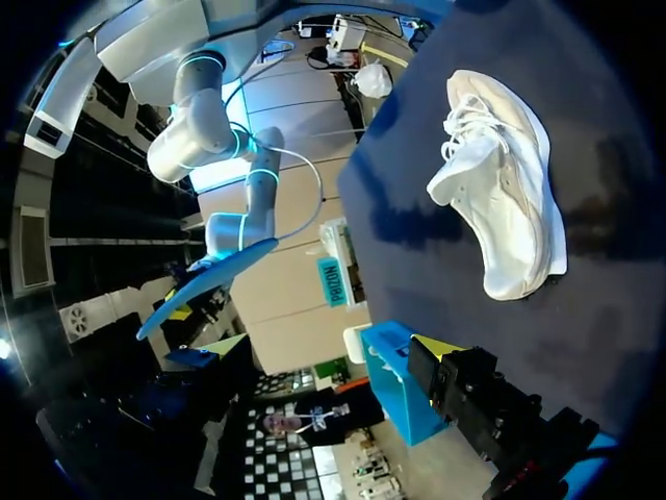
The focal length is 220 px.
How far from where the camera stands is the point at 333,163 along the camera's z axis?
215.0cm

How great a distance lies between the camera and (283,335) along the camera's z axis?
2506 mm

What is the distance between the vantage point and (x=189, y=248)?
600.8 centimetres

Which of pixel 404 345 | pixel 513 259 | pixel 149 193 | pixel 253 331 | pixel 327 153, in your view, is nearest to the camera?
pixel 513 259

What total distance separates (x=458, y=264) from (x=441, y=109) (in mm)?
289

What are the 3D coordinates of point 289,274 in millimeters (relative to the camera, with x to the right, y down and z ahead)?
(-451, 211, 2366)

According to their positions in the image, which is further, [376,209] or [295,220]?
[295,220]

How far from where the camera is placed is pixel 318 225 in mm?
2295

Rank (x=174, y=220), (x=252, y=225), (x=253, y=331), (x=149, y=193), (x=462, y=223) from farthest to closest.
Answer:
(x=174, y=220) → (x=149, y=193) → (x=253, y=331) → (x=252, y=225) → (x=462, y=223)

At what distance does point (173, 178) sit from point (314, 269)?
2090 millimetres

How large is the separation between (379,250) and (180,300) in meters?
0.655

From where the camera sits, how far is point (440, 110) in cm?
28.8

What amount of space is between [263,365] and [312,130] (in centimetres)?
291.1

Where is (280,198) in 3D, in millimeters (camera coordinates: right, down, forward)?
(-511, -570, 2128)

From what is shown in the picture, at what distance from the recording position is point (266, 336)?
8.095ft

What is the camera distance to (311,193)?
2195 millimetres

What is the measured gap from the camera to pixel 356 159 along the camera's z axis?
73.6 centimetres

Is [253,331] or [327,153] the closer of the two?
[327,153]

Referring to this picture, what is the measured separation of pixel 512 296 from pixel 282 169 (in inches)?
87.42

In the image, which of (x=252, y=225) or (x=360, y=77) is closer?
(x=252, y=225)

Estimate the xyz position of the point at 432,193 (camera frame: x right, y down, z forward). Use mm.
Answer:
(88, -54, 173)

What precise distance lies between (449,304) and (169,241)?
22.445ft

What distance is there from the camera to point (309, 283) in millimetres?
2438
